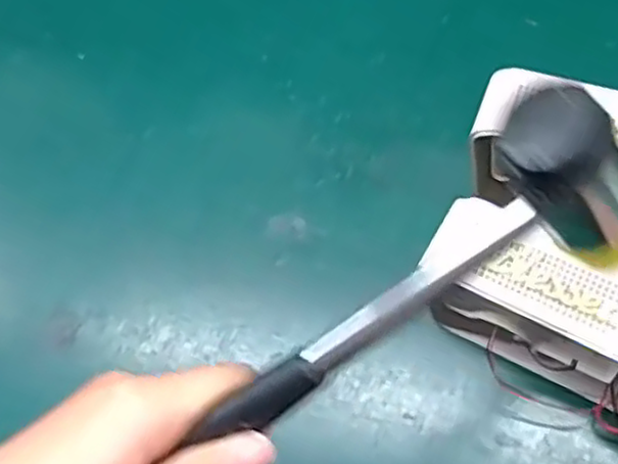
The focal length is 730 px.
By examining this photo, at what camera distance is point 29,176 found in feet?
1.669

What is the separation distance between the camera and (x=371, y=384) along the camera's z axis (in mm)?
404

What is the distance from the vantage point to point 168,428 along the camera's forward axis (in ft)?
0.845

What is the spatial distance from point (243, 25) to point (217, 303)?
201 millimetres

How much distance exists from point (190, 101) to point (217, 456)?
1.008 feet

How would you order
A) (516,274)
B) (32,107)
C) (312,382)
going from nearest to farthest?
(312,382)
(516,274)
(32,107)

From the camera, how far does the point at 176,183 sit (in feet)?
1.592

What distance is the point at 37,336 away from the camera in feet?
1.514

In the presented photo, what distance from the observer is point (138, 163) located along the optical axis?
496 millimetres

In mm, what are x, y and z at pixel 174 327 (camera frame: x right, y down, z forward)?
(-73, 54, 445)

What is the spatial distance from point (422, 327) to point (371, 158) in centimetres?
11.1

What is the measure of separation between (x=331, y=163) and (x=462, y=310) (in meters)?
0.145

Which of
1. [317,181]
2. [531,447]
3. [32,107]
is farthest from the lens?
[32,107]

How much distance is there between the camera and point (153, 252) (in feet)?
1.537

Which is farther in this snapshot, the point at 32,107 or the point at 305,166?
the point at 32,107

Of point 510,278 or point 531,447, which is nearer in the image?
point 510,278

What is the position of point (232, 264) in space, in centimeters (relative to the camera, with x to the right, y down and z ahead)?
(-4.2, 1.8, 45.1)

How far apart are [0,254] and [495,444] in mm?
317

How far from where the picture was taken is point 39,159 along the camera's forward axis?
0.513m

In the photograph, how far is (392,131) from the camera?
1.493ft

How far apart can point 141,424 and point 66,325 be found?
22.3 centimetres

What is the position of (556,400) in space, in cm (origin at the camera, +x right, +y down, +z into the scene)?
(13.2, 9.0, 37.7)

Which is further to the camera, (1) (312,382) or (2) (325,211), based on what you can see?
(2) (325,211)
